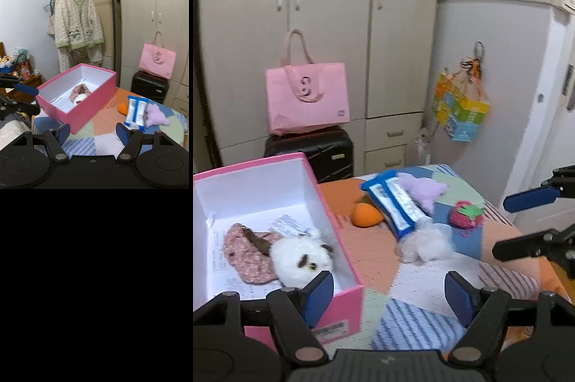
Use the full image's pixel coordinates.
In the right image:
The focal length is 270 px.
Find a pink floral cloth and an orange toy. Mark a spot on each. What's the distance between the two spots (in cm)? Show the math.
Pink floral cloth: pixel (246, 257), depth ≈ 34.2 cm
Orange toy: pixel (365, 215), depth ≈ 45.3 cm
Difference in the image plane ≈ 17.4 cm
Depth difference = 45.3 − 34.2 = 11.1 cm
Distance = √(difference in the image plane² + depth difference²) = √(17.4² + 11.1²) = 20.6 cm
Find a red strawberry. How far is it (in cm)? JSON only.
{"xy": [466, 216], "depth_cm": 46.5}
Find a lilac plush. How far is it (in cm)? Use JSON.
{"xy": [424, 190], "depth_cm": 50.9}
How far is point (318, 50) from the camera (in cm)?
93.5
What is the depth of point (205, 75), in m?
0.758
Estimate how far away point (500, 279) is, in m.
0.400
